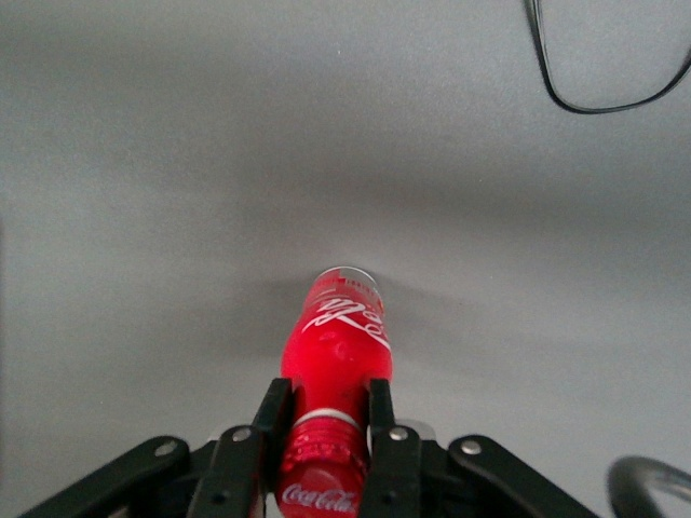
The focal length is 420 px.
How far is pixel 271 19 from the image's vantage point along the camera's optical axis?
0.267 meters

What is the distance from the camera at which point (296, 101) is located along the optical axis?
0.276 metres

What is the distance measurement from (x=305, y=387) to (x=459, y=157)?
0.198 metres

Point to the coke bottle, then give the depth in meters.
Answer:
[336,336], 0.169 meters

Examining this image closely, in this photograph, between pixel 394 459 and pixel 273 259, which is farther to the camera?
pixel 273 259

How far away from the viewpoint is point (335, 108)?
27.6 cm

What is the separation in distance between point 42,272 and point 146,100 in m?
0.146

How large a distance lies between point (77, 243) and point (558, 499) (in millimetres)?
323

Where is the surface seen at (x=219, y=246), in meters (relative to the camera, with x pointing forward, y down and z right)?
(0.293, -0.009, -0.092)

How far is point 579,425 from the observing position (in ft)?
1.032

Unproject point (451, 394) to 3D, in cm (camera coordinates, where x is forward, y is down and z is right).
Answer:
(31.1, 10.1, 7.6)

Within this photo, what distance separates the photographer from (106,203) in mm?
289

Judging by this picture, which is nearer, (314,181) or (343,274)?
(343,274)

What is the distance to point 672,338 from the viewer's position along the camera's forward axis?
0.302 metres

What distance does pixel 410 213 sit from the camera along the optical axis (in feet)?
0.944

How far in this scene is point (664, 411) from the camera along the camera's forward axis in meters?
0.312

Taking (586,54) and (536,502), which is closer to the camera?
(536,502)

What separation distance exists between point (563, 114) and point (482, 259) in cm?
11.0
